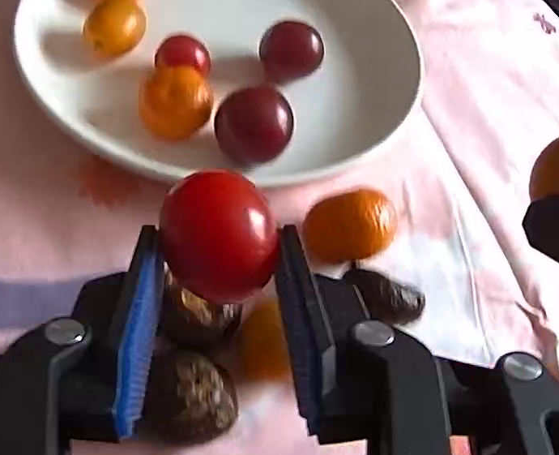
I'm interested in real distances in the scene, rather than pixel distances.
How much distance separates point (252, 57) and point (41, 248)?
17.7 centimetres

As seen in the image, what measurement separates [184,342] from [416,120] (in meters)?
0.206

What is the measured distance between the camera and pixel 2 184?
0.221 m

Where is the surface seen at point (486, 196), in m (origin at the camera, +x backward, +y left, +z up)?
(-0.293, -0.129, 0.014)

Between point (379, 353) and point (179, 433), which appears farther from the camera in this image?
point (179, 433)

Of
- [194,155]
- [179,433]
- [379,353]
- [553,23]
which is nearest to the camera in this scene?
[379,353]

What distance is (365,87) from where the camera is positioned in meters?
0.305

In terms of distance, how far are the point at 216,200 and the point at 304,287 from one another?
2.9cm

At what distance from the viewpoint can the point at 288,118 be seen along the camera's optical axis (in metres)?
0.238

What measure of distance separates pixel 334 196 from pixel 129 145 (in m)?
0.106

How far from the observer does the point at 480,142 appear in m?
0.316

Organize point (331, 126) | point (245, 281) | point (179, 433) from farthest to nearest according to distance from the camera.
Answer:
point (331, 126) → point (179, 433) → point (245, 281)

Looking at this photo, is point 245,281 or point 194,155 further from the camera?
point 194,155

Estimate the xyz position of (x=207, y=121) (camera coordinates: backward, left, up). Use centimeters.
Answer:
(-24.7, 3.6, 5.4)

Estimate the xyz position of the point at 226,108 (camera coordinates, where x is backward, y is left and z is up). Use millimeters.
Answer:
(-232, 25, 57)

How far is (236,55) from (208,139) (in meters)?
0.078

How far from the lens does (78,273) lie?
0.702 ft

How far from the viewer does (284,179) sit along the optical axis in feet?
0.730

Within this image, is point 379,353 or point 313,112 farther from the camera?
point 313,112

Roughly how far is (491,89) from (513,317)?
0.591 ft

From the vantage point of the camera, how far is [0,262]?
205 millimetres

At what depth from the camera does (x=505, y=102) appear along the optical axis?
1.126 ft

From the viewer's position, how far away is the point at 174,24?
0.303 metres
